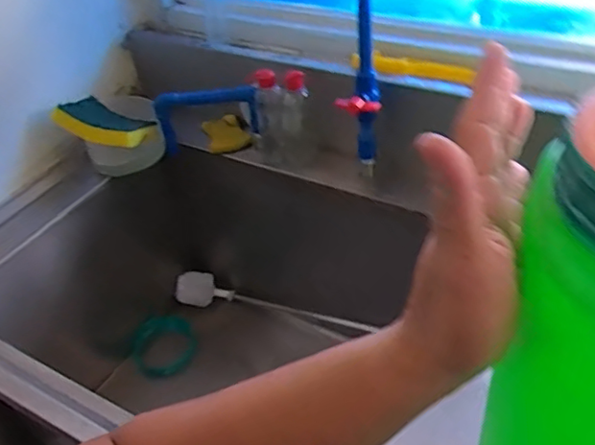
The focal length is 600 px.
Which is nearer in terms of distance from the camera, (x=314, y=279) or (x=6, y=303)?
(x=6, y=303)

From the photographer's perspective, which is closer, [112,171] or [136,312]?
[112,171]

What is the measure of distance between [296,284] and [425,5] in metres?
0.635

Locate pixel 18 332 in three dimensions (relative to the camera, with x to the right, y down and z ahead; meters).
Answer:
(-0.463, 0.182, 0.999)

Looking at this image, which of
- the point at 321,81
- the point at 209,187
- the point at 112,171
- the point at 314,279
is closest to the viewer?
the point at 321,81

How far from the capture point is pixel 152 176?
42.04 inches

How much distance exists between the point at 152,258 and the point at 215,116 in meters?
0.322

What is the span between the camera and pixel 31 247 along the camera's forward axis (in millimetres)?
902

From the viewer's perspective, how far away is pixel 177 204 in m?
1.138

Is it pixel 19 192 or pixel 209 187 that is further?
pixel 209 187

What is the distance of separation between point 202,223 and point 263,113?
0.310 metres

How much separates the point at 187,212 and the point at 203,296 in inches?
8.45

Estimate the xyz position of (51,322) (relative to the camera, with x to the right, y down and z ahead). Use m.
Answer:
(-0.427, 0.174, 1.045)

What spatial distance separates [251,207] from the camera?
1.224 m

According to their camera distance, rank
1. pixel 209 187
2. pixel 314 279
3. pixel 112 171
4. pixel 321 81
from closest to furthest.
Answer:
pixel 321 81
pixel 112 171
pixel 209 187
pixel 314 279

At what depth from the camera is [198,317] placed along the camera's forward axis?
1249 millimetres

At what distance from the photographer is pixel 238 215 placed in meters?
1.220

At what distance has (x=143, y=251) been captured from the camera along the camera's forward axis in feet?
3.875

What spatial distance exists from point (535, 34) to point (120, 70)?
0.758 m

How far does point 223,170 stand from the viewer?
1124 mm

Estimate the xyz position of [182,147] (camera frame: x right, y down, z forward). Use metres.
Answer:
(-0.200, -0.131, 1.049)

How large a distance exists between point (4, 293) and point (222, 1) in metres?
0.609

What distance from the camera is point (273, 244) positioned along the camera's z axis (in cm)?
128.6
